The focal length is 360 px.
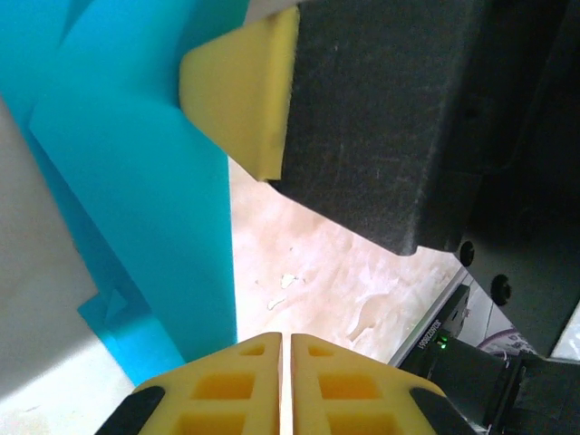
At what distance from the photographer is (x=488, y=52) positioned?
0.230 feet

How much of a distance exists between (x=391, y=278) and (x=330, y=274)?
79 millimetres

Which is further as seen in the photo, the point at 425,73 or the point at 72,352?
the point at 72,352

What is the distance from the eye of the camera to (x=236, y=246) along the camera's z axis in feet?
0.411

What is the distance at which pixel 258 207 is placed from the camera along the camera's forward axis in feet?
0.419

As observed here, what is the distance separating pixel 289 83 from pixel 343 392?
0.205ft

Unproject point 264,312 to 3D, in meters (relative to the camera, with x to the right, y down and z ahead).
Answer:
(-0.008, 0.037, 0.146)

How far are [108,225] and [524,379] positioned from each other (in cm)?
33.3

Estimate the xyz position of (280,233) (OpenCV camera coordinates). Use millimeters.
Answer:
(-1, 5, 140)

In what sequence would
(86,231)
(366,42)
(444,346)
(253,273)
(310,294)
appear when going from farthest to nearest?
(444,346)
(310,294)
(253,273)
(86,231)
(366,42)

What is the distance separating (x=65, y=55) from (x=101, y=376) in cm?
8.2

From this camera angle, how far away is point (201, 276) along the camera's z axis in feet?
0.347

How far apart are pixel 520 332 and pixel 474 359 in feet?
0.969

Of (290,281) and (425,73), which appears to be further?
(290,281)

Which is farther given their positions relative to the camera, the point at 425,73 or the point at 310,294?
the point at 310,294

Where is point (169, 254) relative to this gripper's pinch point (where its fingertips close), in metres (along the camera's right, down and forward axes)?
(-0.033, -0.025, 0.006)

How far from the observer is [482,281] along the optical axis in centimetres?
7.9

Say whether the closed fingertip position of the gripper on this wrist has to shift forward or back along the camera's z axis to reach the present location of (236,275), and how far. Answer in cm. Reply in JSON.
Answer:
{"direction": "forward", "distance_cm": 3.5}

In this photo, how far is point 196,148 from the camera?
0.323ft

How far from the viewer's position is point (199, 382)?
0.219 feet

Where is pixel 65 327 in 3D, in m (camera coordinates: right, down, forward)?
(-0.054, 0.027, 0.088)

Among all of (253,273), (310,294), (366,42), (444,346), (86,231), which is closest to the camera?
(366,42)

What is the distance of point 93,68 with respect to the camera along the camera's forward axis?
0.077m

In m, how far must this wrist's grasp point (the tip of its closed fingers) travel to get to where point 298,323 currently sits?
0.075

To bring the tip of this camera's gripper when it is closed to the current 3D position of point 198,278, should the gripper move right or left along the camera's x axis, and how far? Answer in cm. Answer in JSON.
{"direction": "left", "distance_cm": 2.6}

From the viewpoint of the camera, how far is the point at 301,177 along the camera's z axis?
74 millimetres

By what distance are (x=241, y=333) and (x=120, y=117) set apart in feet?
0.299
